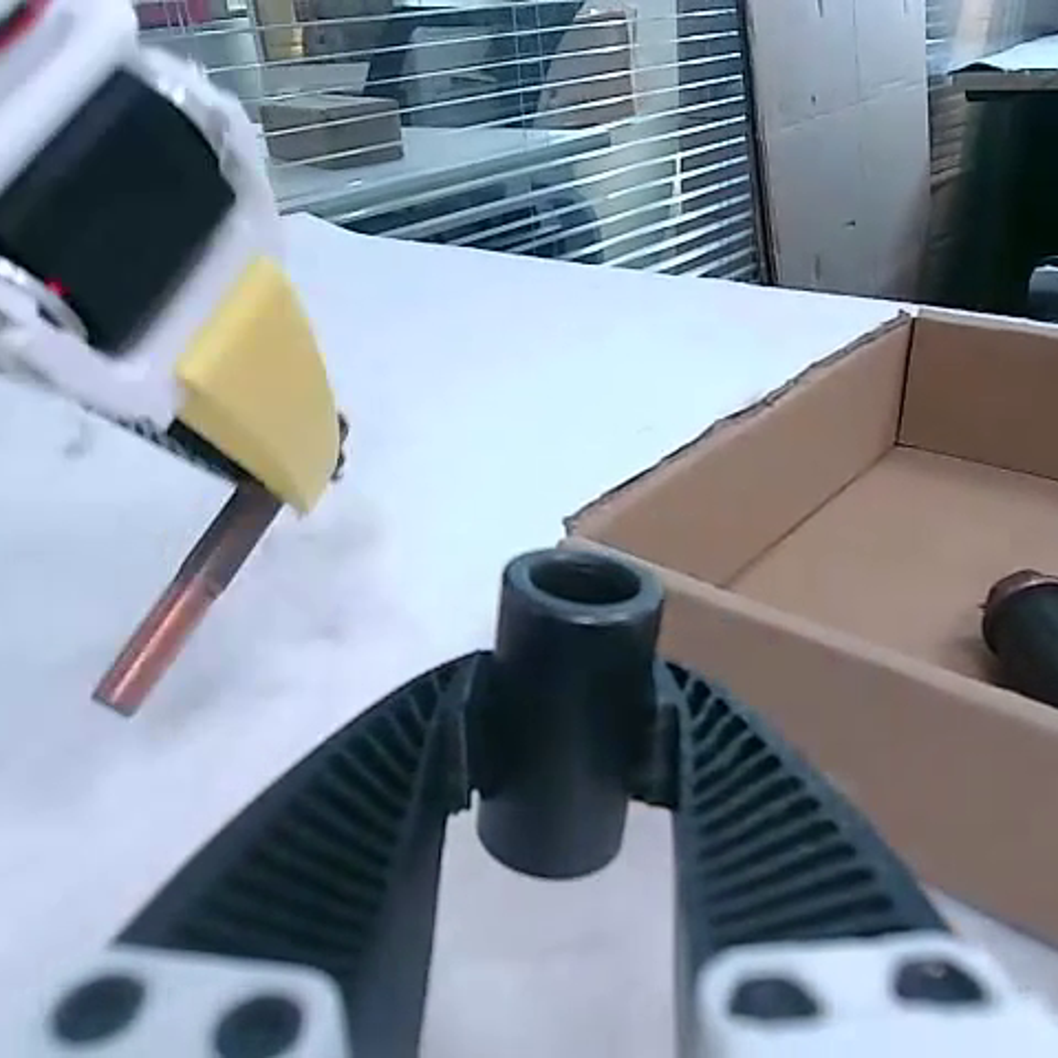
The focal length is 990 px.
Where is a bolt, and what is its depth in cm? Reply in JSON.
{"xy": [188, 607], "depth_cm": 19.0}
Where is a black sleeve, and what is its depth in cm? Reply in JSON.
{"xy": [574, 706], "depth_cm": 11.2}
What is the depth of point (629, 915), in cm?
16.7
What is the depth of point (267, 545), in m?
0.29
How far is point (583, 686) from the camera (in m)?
0.11
